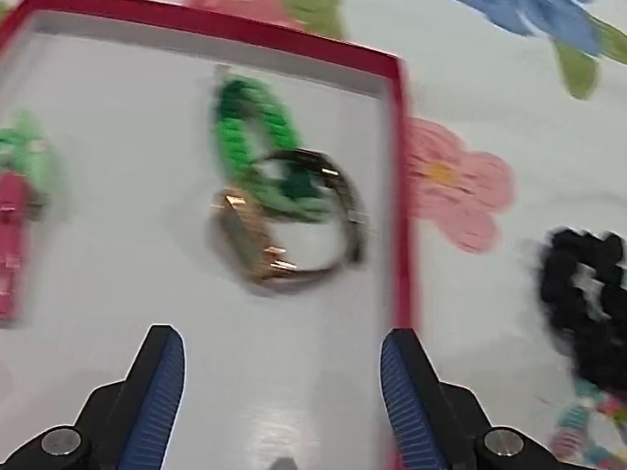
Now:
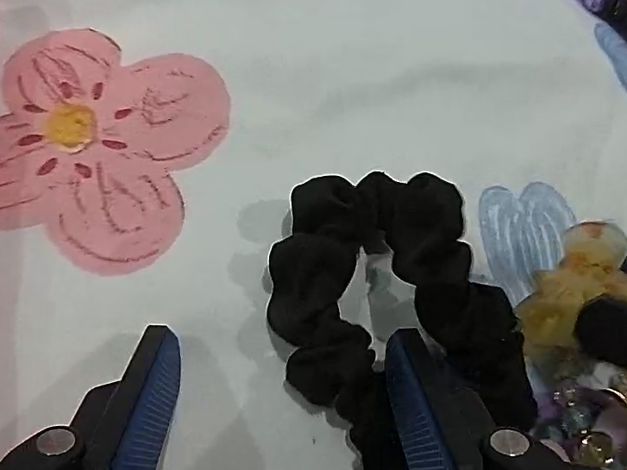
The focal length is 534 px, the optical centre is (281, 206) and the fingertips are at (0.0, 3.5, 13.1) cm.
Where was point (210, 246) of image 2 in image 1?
[509, 252]
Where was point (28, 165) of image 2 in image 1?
[418, 187]
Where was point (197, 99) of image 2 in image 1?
[502, 180]
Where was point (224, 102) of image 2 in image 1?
[513, 185]
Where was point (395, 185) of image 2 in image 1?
[595, 240]
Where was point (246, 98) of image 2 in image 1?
[522, 185]
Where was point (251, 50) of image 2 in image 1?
[522, 161]
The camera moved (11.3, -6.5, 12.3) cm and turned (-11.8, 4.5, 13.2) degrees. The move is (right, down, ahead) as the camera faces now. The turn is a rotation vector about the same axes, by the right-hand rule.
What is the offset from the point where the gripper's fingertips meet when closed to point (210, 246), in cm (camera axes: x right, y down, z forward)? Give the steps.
In image 1: (509, 252)
Lens distortion: too large to triangulate
Depth by eye ~ 13.8 cm
Right of the camera = (x - centre x) * depth / focal length = (210 - 281) * 13.8 / 534 = -1.8 cm
Down from the camera = (y - centre y) * depth / focal length = (246 - 206) * 13.8 / 534 = 1.0 cm
Offset = (right, down, depth) - fingertips = (-1.8, 1.0, 13.8) - (0.0, 3.5, 13.1) = (-1.8, -2.5, 0.7) cm
Would the fingertips close on that exact spot? no
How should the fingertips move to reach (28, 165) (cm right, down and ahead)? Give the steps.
In image 1: (418, 187)
Lens distortion: too large to triangulate
Depth by eye ~ 13.8 cm
Right of the camera ~ -7.1 cm
Down from the camera ~ -1.1 cm
Offset = (right, down, depth) - fingertips = (-7.1, -1.1, 13.8) - (0.0, 3.5, 13.1) = (-7.1, -4.6, 0.7) cm
Would the fingertips close on that exact spot? no
